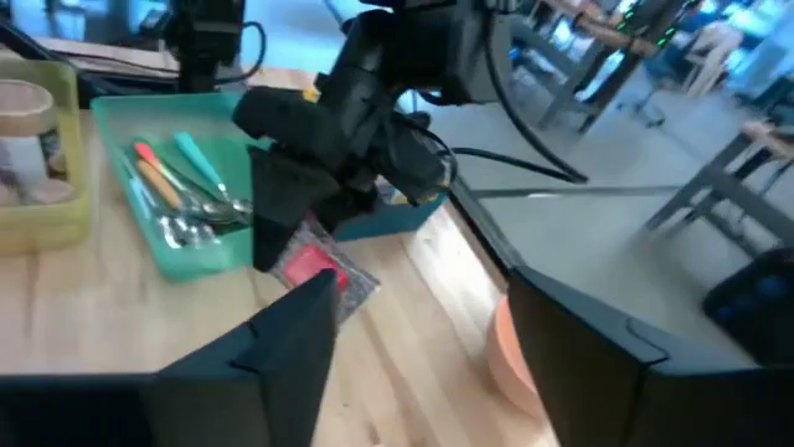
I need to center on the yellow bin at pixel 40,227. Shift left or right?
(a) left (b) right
a
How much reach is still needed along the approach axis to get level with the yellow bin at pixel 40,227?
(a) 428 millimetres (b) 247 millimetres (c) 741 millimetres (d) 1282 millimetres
b
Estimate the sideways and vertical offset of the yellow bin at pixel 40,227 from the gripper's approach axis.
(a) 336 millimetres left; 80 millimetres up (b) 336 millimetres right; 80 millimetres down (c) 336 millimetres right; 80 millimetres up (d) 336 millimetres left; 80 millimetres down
d
